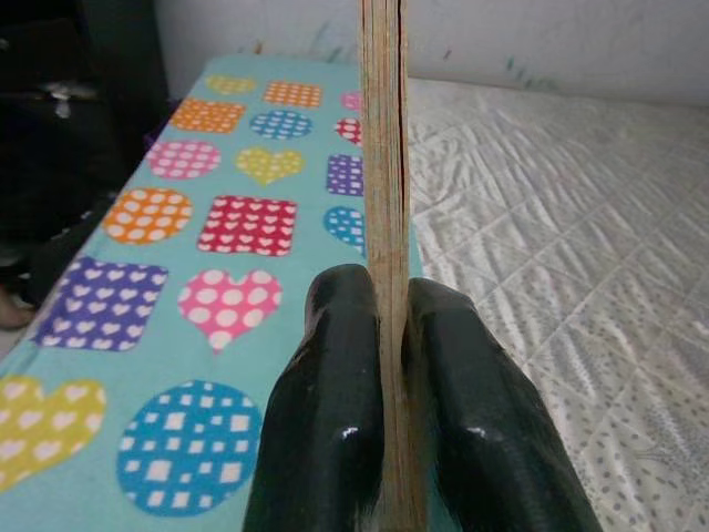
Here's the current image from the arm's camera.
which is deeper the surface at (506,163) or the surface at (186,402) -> The surface at (506,163).
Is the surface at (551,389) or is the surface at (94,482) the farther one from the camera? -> The surface at (551,389).
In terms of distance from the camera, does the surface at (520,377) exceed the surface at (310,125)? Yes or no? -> No.
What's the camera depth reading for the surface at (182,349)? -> ~50.3 cm.
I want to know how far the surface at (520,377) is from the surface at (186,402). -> ~45.1 cm.
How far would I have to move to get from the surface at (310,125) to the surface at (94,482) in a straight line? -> ~76.0 cm.
